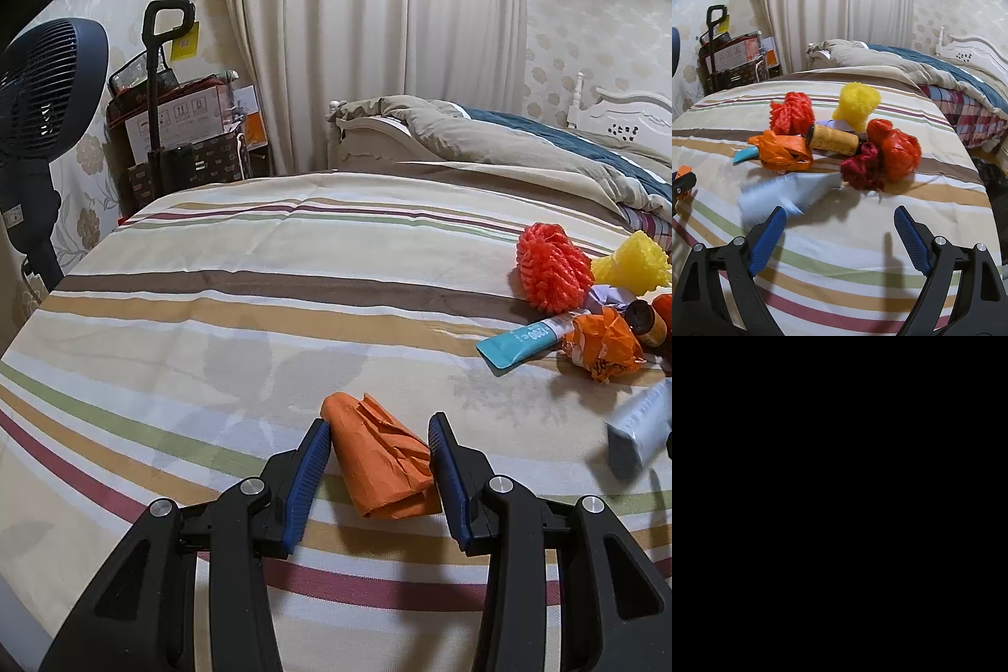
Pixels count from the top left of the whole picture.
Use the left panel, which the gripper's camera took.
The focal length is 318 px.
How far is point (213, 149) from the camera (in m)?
0.763
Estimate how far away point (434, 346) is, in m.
0.174
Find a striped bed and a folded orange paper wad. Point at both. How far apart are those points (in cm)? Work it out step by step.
Striped bed: pixel (229, 289), depth: about 20.8 cm
Folded orange paper wad: pixel (382, 456), depth: about 10.1 cm
Difference across the image: about 13.2 cm
Depth difference = 20.8 - 10.1 = 10.7 cm
Straight-line distance = sqrt(difference across the image^2 + depth difference^2) = sqrt(13.2^2 + 10.7^2) = 17.0 cm
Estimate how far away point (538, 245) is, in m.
0.184
